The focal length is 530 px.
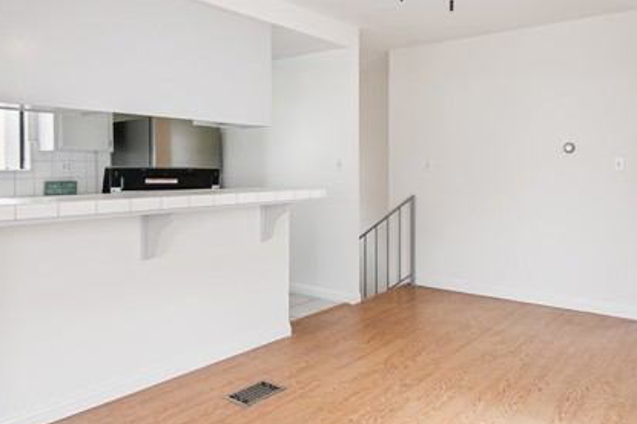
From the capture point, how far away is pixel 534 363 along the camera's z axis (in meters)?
3.35

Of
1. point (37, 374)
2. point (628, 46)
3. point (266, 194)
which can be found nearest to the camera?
point (37, 374)

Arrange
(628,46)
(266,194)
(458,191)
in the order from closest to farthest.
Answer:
(266,194)
(628,46)
(458,191)

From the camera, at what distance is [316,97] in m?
4.94

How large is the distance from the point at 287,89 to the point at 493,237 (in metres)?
2.45

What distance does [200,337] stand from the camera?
134 inches

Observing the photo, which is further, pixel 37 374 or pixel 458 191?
pixel 458 191

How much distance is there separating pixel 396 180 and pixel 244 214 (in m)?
2.43

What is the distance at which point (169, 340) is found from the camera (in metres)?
3.22

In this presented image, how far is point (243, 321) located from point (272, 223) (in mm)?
694

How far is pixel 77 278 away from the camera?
2.78 metres

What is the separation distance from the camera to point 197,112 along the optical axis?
3.36 metres

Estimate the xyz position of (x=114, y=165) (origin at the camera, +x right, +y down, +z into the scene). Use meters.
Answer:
(-1.68, -0.39, 4.44)

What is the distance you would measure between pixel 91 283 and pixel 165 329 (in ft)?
1.81

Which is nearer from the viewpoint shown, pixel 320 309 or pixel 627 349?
pixel 627 349

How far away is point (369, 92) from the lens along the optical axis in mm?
6828

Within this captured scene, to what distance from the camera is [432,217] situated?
539 centimetres

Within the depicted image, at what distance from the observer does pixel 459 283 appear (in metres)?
5.24

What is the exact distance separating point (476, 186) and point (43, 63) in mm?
3785

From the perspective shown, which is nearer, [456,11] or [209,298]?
[209,298]

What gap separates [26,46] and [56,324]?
1362mm

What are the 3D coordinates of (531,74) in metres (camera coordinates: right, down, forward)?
(1.92, -1.24, 4.60)

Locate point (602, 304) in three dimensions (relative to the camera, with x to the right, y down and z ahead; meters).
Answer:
(2.38, 0.77, 4.36)
